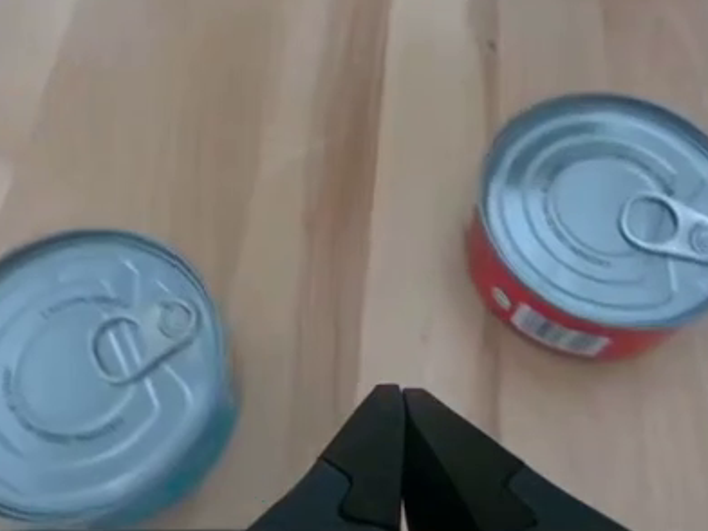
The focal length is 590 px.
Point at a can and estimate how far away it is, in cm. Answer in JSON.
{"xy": [611, 233], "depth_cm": 18.1}
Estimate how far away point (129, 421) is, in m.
0.159
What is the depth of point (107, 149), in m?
0.230
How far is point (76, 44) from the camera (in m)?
0.251
